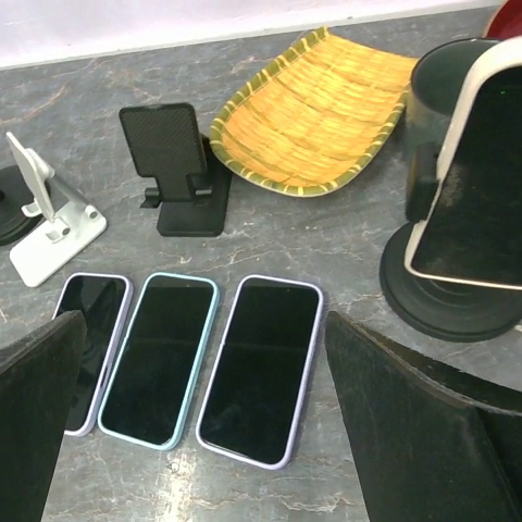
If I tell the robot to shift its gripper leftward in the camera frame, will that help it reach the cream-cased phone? no
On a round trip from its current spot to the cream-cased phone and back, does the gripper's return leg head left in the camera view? yes
